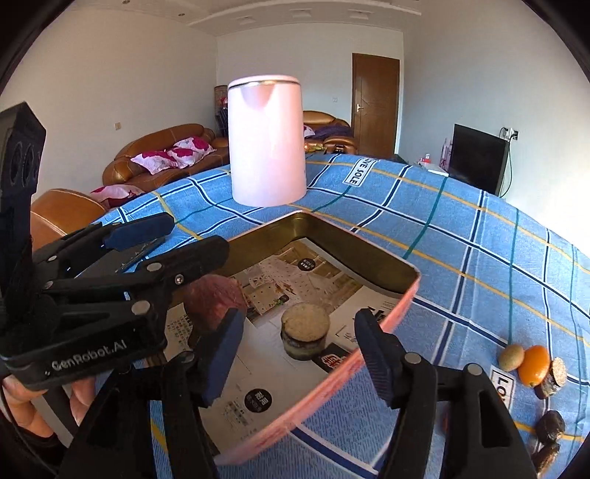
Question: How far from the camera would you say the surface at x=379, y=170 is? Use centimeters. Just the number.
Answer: 38.5

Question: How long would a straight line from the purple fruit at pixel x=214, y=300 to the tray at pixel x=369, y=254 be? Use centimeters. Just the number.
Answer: 13.9

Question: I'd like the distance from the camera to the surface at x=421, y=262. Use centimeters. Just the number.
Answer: 24.1

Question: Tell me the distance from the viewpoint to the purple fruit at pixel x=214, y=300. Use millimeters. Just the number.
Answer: 152

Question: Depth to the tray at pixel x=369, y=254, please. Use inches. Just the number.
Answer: 8.0

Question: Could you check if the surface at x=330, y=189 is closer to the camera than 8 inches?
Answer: no

